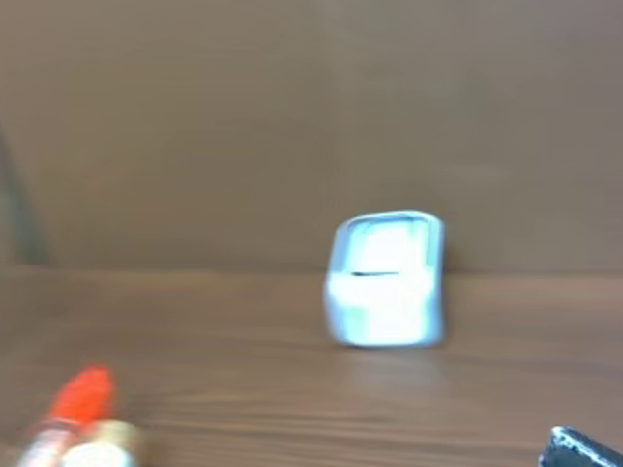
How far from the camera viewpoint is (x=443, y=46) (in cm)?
60.6

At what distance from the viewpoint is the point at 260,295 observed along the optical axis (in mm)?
745

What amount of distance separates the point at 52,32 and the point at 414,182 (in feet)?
1.922

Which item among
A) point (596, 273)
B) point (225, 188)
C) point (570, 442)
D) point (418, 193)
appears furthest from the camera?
point (225, 188)

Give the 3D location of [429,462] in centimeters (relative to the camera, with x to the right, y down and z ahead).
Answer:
(8.0, 15.8, 41.9)

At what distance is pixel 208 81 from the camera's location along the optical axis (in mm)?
750

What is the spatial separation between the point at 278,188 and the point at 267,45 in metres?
0.176

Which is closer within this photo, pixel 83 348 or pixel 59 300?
pixel 83 348

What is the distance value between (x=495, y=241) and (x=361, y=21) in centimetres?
27.2

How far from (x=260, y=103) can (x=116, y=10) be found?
0.815 feet

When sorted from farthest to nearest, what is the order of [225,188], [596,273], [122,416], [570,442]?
[225,188]
[596,273]
[122,416]
[570,442]

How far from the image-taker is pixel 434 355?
54.2 cm

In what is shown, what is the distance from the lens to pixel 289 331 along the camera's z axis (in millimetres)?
639

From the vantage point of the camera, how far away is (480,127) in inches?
24.42

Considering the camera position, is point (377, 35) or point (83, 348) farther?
point (83, 348)

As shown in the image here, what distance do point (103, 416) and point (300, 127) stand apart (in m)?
0.396

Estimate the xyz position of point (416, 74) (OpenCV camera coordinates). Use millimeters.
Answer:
(105, -163, 628)

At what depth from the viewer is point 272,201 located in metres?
0.773

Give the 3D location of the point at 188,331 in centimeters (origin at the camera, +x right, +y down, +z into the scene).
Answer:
(-14.5, 11.5, 68.7)

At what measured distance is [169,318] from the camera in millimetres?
731

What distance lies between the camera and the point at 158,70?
0.784m

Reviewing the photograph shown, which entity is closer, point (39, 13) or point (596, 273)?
point (596, 273)

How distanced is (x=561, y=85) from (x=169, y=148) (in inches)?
19.53
